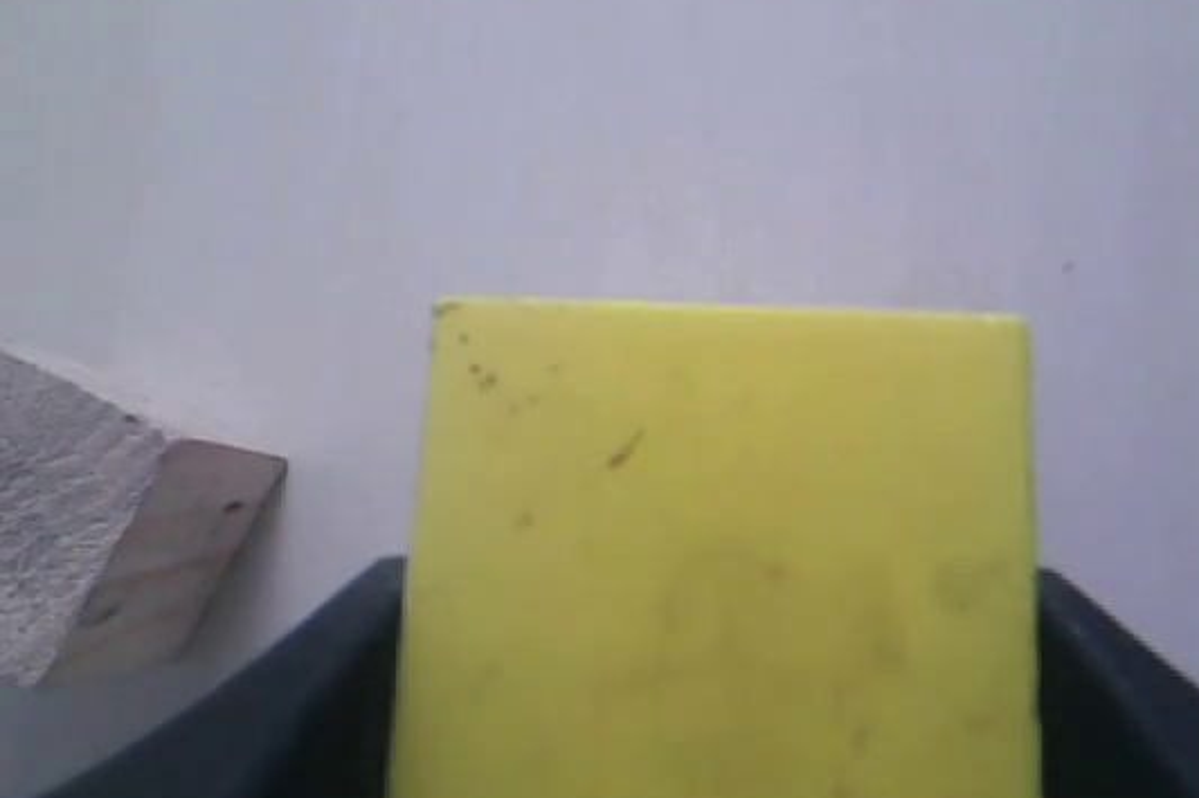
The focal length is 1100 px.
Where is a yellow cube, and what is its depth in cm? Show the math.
Position in the image: (716, 653)
Edge pixels: (406, 619), (1033, 619)
Size in the image = 1033 − 406 = 627 px
True size ≈ 5.5 cm
Distance from the camera = focal length × true size ÷ size in the image = 1100 × 5.5 ÷ 627 = 9.6 cm
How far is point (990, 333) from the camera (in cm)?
10.2
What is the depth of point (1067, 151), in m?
0.259
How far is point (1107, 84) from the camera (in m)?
0.262
